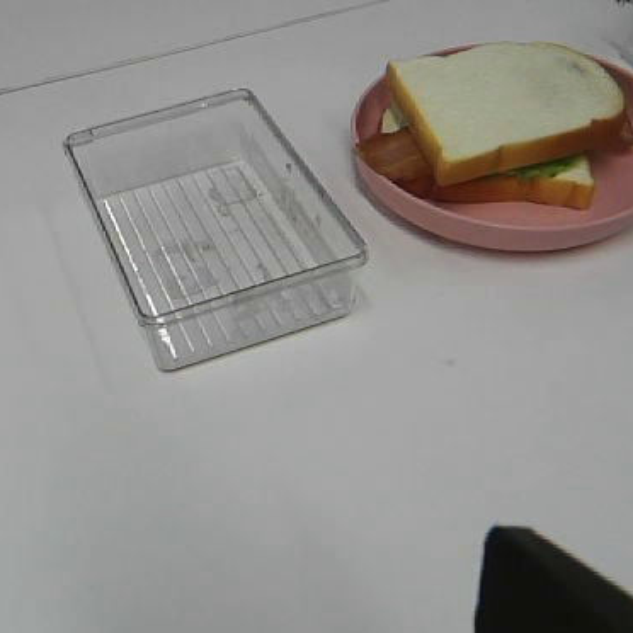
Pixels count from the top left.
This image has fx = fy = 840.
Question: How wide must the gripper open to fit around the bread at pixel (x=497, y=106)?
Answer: about 13 cm

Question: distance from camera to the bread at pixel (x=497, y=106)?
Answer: about 53 cm

